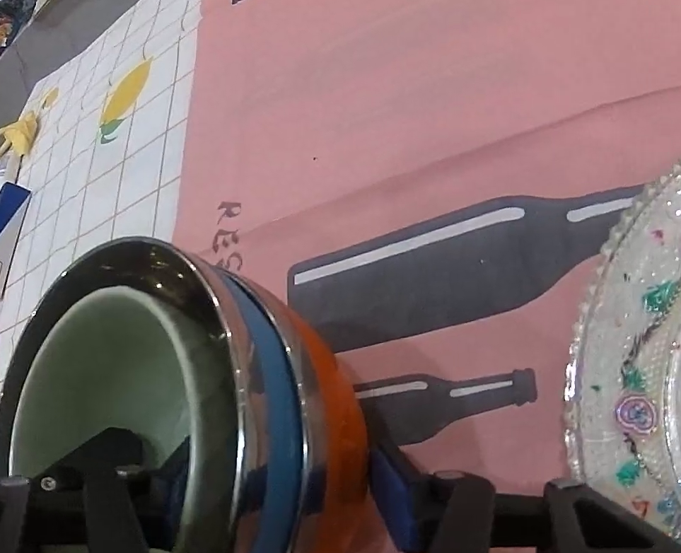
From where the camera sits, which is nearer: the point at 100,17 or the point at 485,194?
the point at 485,194

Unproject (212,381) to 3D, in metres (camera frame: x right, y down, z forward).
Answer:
(-0.027, 0.022, 0.107)

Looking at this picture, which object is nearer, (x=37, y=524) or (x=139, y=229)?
(x=37, y=524)

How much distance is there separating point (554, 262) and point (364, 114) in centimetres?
11.7

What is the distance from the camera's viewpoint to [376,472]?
0.401 feet

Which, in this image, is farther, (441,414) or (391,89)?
(391,89)

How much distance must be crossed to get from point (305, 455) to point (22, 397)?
0.103 meters

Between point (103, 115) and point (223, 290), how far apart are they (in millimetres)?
381

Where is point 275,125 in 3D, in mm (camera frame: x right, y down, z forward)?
(-34, -81, 276)

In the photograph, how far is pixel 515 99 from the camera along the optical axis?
0.200m

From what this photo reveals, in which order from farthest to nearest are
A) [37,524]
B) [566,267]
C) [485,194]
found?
[485,194]
[566,267]
[37,524]

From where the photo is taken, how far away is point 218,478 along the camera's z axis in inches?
3.78

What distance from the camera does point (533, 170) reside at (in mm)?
186

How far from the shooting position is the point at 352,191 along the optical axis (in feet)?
0.758

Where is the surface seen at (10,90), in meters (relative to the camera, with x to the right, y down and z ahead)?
(-1.234, -0.750, 1.659)

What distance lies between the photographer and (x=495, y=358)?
17.2 cm

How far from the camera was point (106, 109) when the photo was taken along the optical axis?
1.376 ft

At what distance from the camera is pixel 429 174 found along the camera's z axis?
211mm

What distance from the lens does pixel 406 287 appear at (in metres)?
0.200

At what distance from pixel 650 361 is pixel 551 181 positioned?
0.077m

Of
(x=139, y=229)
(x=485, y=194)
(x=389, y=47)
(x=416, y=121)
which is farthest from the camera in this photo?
(x=139, y=229)

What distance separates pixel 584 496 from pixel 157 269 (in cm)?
11.0

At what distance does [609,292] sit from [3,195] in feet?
1.690
